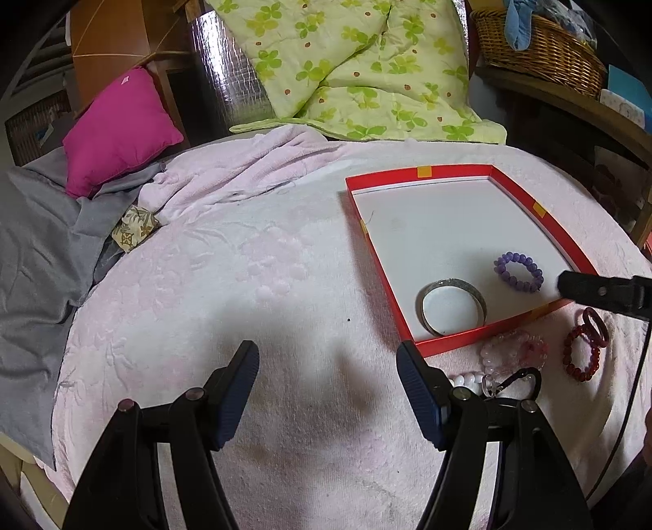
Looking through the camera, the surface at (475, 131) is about 507 millimetres away.
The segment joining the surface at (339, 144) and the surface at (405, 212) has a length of 313 millimetres.
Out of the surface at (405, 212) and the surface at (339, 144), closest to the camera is the surface at (405, 212).
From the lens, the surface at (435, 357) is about 183 millimetres away.
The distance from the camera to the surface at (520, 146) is 748 millimetres.
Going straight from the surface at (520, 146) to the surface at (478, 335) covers 1153 millimetres.
